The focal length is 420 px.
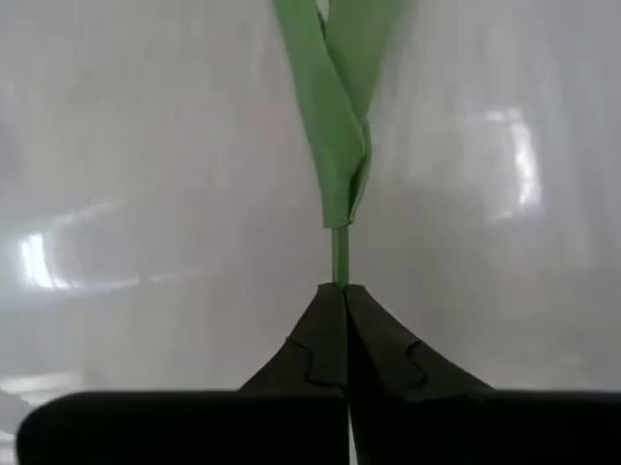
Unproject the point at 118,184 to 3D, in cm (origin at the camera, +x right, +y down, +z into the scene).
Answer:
(-7.0, -1.8, 15.0)

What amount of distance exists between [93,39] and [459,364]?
169mm

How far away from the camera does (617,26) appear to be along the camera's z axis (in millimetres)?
111

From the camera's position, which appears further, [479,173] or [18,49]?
[18,49]

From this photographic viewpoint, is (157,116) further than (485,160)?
Yes

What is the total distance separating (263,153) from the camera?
13.6cm

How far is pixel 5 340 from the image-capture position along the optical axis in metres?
0.163

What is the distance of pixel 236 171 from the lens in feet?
0.455

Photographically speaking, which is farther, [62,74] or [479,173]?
[62,74]

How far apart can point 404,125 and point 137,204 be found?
95 mm

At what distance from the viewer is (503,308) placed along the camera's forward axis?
118 mm

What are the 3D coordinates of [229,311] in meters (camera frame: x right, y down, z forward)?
(-0.027, 0.026, 0.139)

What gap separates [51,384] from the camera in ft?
0.516

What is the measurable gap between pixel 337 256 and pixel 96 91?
0.356 feet

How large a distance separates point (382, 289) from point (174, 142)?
0.283 ft

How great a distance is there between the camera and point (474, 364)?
11.9cm

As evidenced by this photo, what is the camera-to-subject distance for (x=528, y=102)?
11.6 centimetres
